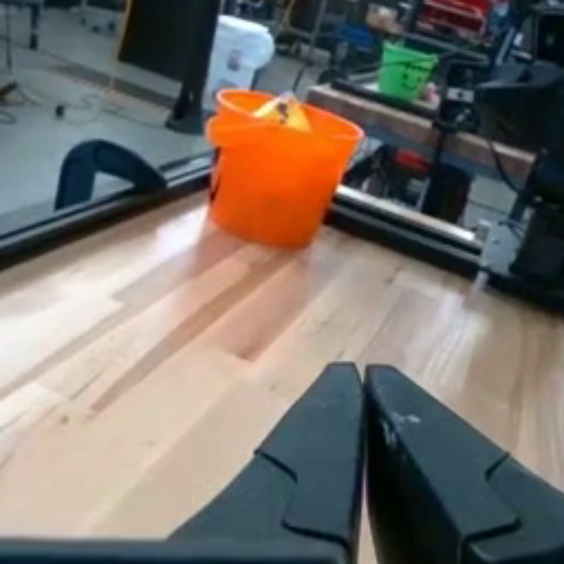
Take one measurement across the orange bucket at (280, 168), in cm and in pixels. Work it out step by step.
Real size ≈ 11.5 cm
Edges: (218, 151), (334, 193)
Apparent size = √((334 - 218)² + (193 - 151)²) = 123 px
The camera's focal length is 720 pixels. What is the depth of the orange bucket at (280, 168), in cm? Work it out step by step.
Distance = focal length · real size / apparent size = 720 · 11.5 / 123 = 67.3 cm
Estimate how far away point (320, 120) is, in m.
0.746
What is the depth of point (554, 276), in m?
0.722
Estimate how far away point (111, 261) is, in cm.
55.4
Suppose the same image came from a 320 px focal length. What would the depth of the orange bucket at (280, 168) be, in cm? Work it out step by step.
Distance = focal length · real size / apparent size = 320 · 11.5 / 123 = 29.9 cm
